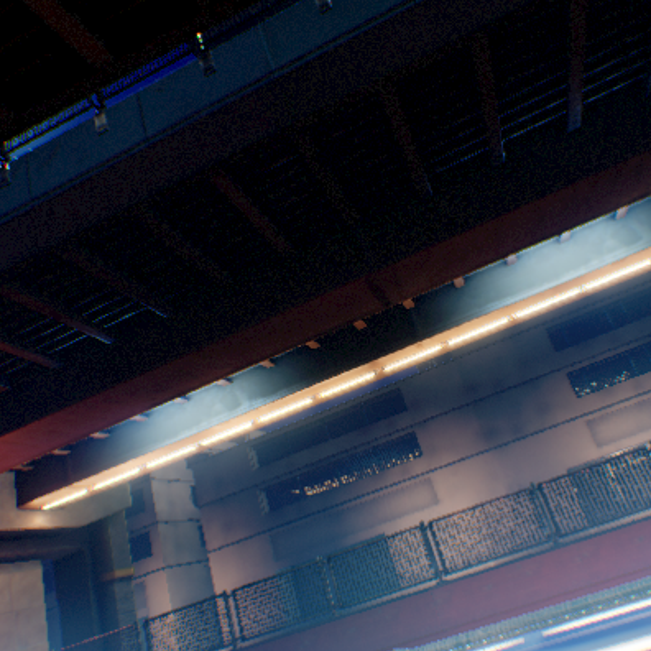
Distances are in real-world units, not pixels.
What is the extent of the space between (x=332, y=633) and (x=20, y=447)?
34.6 feet

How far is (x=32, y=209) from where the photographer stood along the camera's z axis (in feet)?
38.2

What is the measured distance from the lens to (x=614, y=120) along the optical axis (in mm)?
11034

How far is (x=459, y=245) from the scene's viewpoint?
473 inches

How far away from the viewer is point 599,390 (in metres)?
28.5

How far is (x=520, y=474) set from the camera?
28777mm

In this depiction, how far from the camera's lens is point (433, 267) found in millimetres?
12602

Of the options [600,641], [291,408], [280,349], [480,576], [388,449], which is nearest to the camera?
[600,641]

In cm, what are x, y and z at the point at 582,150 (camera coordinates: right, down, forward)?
(561, -377, 1110)

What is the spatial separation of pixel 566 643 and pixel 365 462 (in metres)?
30.8

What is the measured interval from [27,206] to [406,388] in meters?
25.0

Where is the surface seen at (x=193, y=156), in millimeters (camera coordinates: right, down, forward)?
(-2387, -3101, 10405)

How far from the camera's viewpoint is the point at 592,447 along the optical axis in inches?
1091

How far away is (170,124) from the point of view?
10848mm

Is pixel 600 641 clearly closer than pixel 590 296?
Yes

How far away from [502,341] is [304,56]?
25.0 m

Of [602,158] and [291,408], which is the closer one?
[602,158]

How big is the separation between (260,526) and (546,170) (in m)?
29.4

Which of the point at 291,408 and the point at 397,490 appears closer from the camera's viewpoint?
the point at 291,408

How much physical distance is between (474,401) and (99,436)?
2050 cm

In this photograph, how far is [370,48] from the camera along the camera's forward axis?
9.61 metres

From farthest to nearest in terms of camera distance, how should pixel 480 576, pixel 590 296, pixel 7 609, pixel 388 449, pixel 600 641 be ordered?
pixel 388 449 → pixel 590 296 → pixel 7 609 → pixel 480 576 → pixel 600 641

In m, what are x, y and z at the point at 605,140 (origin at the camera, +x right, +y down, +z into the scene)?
(6.06, -3.96, 10.97)
